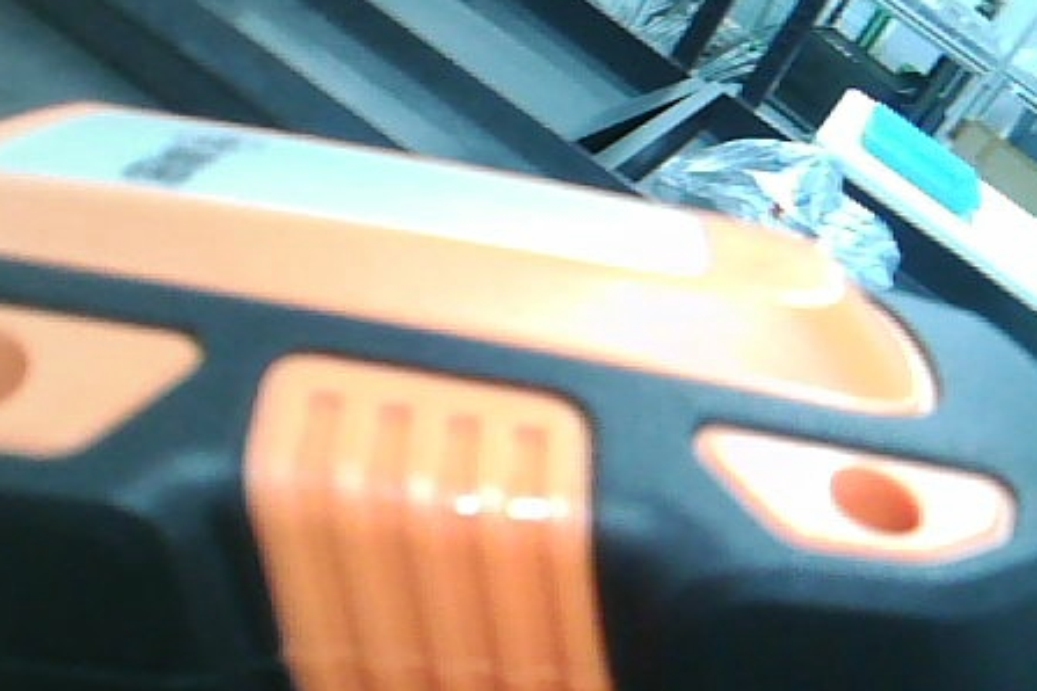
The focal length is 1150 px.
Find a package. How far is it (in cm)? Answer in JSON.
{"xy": [778, 184], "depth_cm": 149.6}
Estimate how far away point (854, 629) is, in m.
0.060
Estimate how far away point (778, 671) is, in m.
0.062
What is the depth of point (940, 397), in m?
0.073
